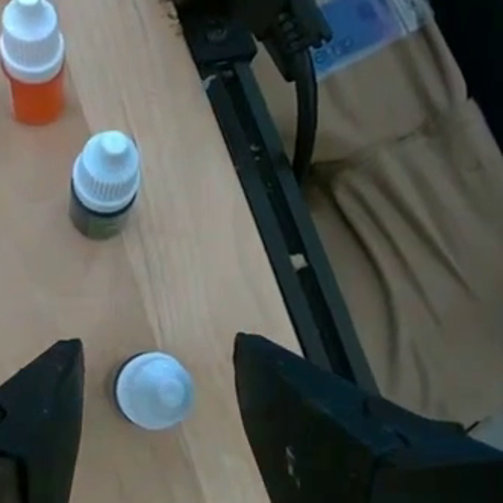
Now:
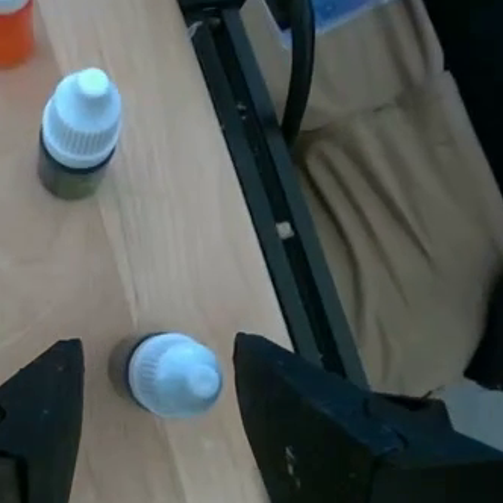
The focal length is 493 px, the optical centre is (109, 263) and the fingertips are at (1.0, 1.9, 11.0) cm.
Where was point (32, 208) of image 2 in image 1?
[65, 247]
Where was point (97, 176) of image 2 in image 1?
[122, 218]
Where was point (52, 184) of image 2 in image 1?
[82, 226]
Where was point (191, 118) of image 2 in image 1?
[207, 161]
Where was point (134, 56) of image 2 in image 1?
[154, 108]
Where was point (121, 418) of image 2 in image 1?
[150, 439]
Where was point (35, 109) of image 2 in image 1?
[67, 160]
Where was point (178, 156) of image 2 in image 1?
[195, 196]
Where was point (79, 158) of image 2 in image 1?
[105, 204]
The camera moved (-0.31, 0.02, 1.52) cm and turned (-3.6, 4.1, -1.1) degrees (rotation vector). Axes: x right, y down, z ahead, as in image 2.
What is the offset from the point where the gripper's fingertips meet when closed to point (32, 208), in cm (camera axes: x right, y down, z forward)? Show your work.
Same point in image 1: (65, 247)
Lens distortion: small
With the camera's turn undone = (65, 247) rotated by (3.6, -4.1, 1.1) degrees = (30, 214)
Disparity in y = 214 - 208 = 6 px, too small to triangulate
Depth by eye ≈ 13.3 cm
Right of the camera = (x - centre x) * depth / focal length = (32 - 109) * 13.3 / 493 = -2.1 cm
Down from the camera = (y - centre y) * depth / focal length = (208 - 263) * 13.3 / 493 = -1.5 cm
From the fingertips = (right, down, depth) - fingertips = (-2.1, -1.5, 13.3) - (1.0, 1.9, 11.0) = (-3.1, -3.4, 2.3) cm
Between the fingers? no
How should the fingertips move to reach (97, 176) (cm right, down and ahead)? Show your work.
Same point in image 1: (122, 218)
Lens distortion: small
With the camera's turn undone = (122, 218) rotated by (3.6, -4.1, 1.1) degrees = (88, 186)
Disparity in y = 186 - 176 = 10 px
Pixels from centre = 186 - 263 = -77 px
Depth = (focal length * move down - pixels from centre * move ahead) / disparity = (493 * 0.02 - (-77) * 1.52) / 10 = (9.86 - (-117.04)) / 10 = 126.9 / 10 = 12.7 cm
Right of the camera = (x - centre x) * depth / focal length = (97 - 109) * 12.7 / 493 = -0.3 cm
Down from the camera = (y - centre y) * depth / focal length = (176 - 263) * 12.7 / 493 = -2.2 cm
From the fingertips = (right, down, depth) - fingertips = (-0.3, -2.2, 12.7) - (1.0, 1.9, 11.0) = (-1.3, -4.1, 1.7) cm
Between the fingers? no
